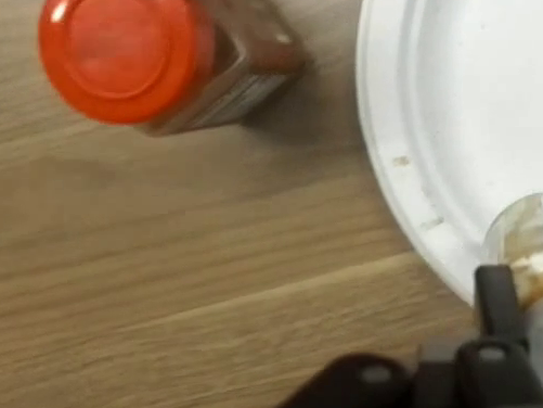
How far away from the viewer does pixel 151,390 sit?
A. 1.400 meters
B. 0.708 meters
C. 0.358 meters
C

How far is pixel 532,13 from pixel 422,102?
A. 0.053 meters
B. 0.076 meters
A

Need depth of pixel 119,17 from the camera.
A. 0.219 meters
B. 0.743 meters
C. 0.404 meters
A

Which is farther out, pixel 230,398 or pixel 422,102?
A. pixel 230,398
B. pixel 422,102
A

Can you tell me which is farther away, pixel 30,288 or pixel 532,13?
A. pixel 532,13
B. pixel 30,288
B

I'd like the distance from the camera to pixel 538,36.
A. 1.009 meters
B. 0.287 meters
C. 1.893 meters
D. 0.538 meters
B

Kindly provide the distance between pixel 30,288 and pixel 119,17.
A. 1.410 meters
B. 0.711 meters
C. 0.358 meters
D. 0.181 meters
D

